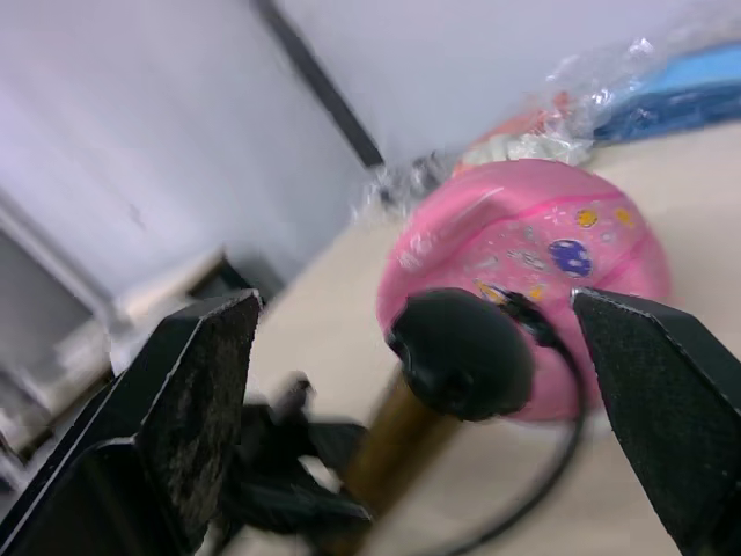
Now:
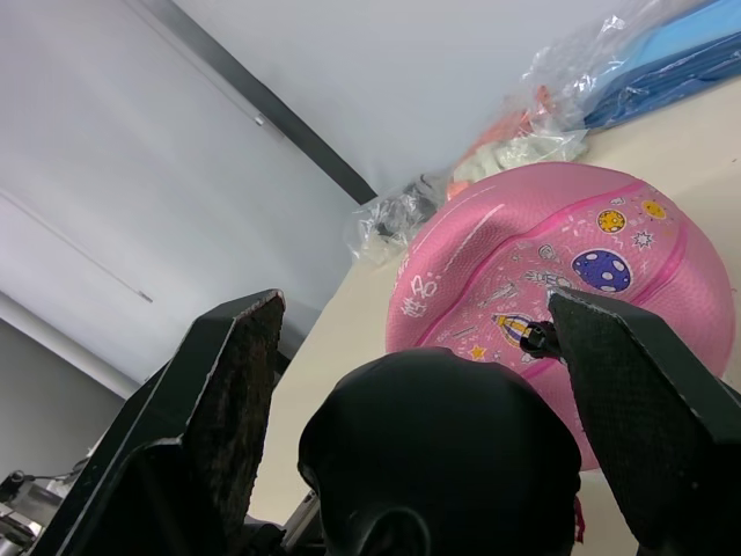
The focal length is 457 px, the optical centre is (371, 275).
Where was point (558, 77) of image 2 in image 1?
[580, 85]
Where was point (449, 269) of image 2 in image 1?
[445, 234]
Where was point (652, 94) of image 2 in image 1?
[659, 120]
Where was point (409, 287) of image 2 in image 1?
[408, 244]
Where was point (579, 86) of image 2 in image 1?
[596, 98]
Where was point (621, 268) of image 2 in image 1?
[584, 258]
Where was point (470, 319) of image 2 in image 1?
[454, 279]
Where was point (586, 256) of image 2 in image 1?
[560, 243]
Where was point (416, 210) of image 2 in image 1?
[420, 183]
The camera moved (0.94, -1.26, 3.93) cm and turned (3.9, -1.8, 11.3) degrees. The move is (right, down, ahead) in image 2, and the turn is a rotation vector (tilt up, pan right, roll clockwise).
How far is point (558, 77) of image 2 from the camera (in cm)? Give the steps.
Same point in image 1: (580, 85)
Lens distortion: small
With the camera's turn undone = (580, 85) rotated by (-3.9, 1.8, -11.3) degrees = (553, 80)
Shift in x = 553 - 558 = -5 px, too small to triangulate
Depth by eye ≈ 59.5 cm
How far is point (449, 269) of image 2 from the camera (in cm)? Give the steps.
Same point in image 1: (445, 234)
Lens distortion: small
With the camera's turn undone = (445, 234) rotated by (-3.9, 1.8, -11.3) degrees = (453, 250)
Shift in y = 250 - 269 = -19 px
Pixels from centre = 250 - 275 = -25 px
Depth = (focal length × move down - pixels from centre × move ahead) / shift = (457 × (-1.26) - (-25) × 3.93) / (-19) = (-575.82 - (-98.25)) / (-19) = -477.57 / (-19) = 25.1 cm
